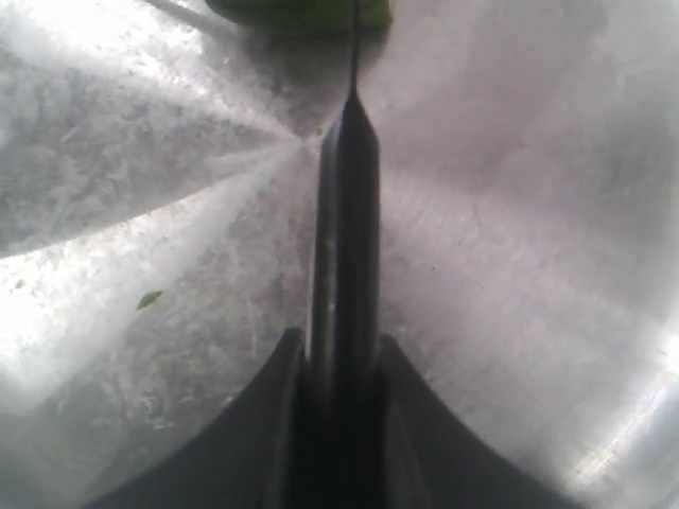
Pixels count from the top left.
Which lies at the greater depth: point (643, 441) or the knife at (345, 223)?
I think point (643, 441).
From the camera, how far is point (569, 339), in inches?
About 5.8 in from the camera.
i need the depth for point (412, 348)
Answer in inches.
I'd estimate 5.8 in.
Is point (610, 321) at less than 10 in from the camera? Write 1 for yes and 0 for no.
1
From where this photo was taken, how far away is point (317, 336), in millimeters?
Looks like 104 mm.
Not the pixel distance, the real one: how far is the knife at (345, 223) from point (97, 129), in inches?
About 3.3 in apart.
